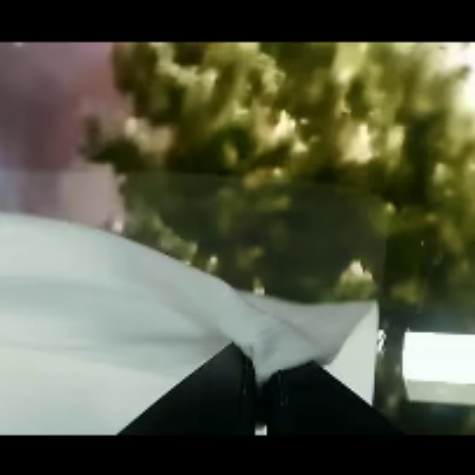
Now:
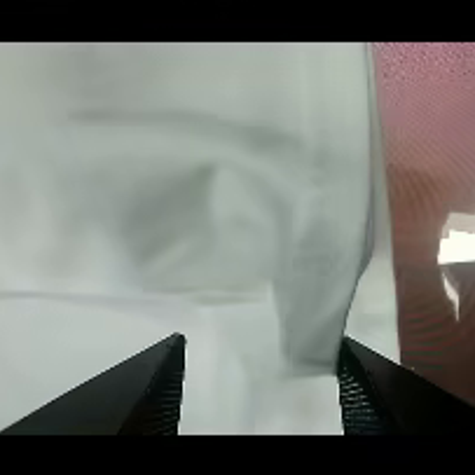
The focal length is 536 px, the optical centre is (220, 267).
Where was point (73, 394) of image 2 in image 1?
on the gripper
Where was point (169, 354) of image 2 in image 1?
on the gripper
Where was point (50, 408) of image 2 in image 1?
on the gripper
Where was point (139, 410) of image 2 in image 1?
on the gripper
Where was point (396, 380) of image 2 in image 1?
on the gripper
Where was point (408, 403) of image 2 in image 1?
on the gripper
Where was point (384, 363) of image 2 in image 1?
on the gripper
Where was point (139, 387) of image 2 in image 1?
on the gripper
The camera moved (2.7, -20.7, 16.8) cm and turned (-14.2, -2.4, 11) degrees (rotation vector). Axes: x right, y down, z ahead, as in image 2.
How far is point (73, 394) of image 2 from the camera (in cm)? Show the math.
Same point in image 1: it moves with the camera, so can't triangulate
Depth ≈ 11.6 cm
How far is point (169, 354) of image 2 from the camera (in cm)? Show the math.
Same point in image 1: it moves with the camera, so can't triangulate
Depth ≈ 14.6 cm
